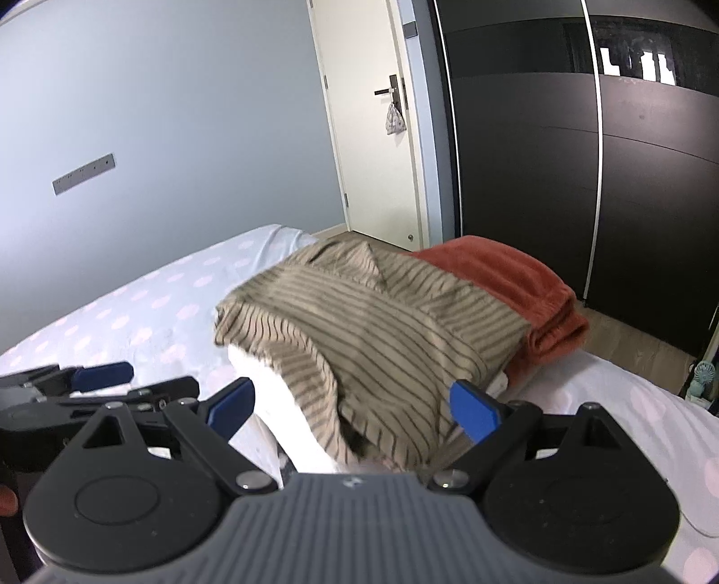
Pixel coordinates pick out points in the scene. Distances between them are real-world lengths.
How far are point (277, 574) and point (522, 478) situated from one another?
0.047 metres

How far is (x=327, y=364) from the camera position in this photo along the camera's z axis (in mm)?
251

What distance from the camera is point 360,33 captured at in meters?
1.345

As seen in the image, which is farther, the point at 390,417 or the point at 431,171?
the point at 431,171

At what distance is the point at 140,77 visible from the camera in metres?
1.215

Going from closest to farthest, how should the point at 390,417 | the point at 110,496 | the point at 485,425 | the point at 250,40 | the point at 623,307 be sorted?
the point at 110,496 < the point at 485,425 < the point at 390,417 < the point at 623,307 < the point at 250,40

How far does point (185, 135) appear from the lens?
149.6 centimetres

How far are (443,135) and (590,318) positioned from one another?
1027 millimetres

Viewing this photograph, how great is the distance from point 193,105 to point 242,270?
1.244 metres

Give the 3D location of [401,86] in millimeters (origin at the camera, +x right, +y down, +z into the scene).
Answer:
(228, -1023, 1339)

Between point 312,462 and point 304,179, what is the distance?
196.3 centimetres

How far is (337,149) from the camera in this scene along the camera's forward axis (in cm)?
196.7

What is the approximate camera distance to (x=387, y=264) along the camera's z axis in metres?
0.364

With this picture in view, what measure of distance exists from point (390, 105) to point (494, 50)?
603 mm

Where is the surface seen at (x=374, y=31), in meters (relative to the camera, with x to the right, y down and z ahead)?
(0.106, -1.362, 1.275)

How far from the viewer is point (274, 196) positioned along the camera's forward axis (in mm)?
1913

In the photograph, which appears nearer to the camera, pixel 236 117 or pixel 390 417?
pixel 390 417

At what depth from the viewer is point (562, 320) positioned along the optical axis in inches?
14.74

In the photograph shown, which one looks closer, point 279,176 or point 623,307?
point 623,307

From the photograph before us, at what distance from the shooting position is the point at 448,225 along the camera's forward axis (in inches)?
62.84

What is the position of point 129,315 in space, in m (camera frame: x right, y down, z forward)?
(-0.666, 0.041, 0.835)

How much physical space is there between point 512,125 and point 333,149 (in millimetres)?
1225

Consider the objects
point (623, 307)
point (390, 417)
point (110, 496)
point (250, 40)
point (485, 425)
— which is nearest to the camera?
point (110, 496)
